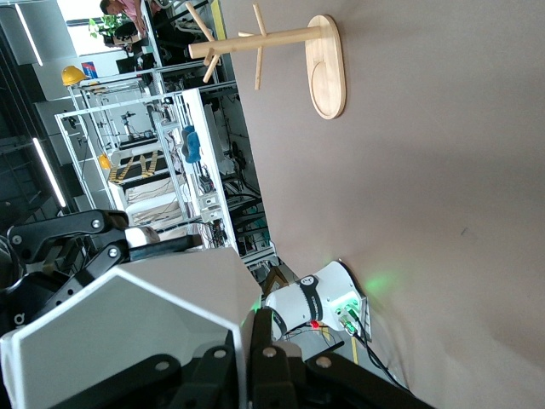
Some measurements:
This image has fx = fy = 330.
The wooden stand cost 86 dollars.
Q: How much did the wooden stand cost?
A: The wooden stand cost 86 dollars.
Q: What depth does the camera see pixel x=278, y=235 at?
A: 150.5cm
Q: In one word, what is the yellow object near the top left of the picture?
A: Helmet
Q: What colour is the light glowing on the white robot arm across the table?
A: The light is green.
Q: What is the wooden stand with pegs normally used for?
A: It is normally used for hanging mugs or similar items.
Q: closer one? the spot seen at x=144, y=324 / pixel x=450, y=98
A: the spot seen at x=144, y=324
